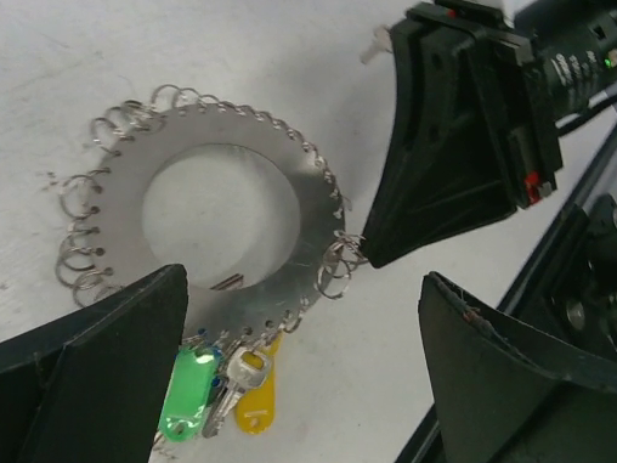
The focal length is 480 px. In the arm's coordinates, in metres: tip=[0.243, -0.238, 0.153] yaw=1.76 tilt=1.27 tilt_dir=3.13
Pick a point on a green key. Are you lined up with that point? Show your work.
Green key: at (180, 424)
Spot straight below the gripper: (173, 323)
Error right in the image ≈ 0.006 m
Error up in the image ≈ -0.051 m
Image right, in the arm's axes = (cos(yaw), sin(yaw)) = (cos(1.76), sin(1.76)) = (-0.188, 0.982)
Image up, in the arm's axes = (-sin(yaw), cos(yaw)) = (-0.982, -0.188)
Move = error right * image right + error up * image up = 0.006 * (-0.188, 0.982) + (-0.051) * (-0.982, -0.188) = (0.049, 0.015) m
Goal = tip + move = (0.243, -0.238) + (0.049, 0.015) = (0.292, -0.223) m
Length of the move = sqrt(0.049^2 + 0.015^2) = 0.051 m
Lined up (within 0.02 m)? 0.051 >= 0.02, so no
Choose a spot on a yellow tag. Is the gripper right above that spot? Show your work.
Yellow tag: at (255, 410)
Spot straight below the gripper: (173, 323)
Error right in the image ≈ 0.048 m
Error up in the image ≈ -0.045 m
Image right, in the arm's axes = (cos(yaw), sin(yaw)) = (cos(1.76), sin(1.76)) = (-0.188, 0.982)
Image up, in the arm's axes = (-sin(yaw), cos(yaw)) = (-0.982, -0.188)
Move = error right * image right + error up * image up = 0.048 * (-0.188, 0.982) + (-0.045) * (-0.982, -0.188) = (0.035, 0.056) m
Goal = tip + move = (0.243, -0.238) + (0.035, 0.056) = (0.278, -0.182) m
Length of the move = sqrt(0.035^2 + 0.056^2) = 0.066 m
Lined up (within 0.02 m)? 0.066 >= 0.02, so no
